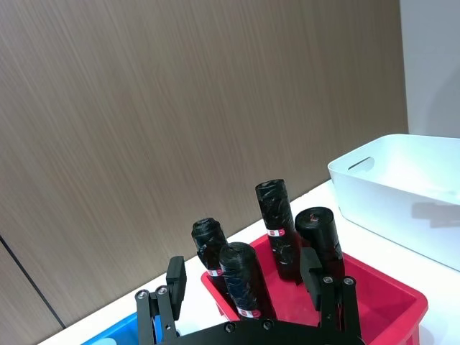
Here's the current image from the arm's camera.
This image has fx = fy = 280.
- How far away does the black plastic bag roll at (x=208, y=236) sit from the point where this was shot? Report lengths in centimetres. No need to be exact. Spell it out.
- thirty-eight centimetres
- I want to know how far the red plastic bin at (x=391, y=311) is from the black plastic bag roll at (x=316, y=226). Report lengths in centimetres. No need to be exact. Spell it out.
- fifteen centimetres
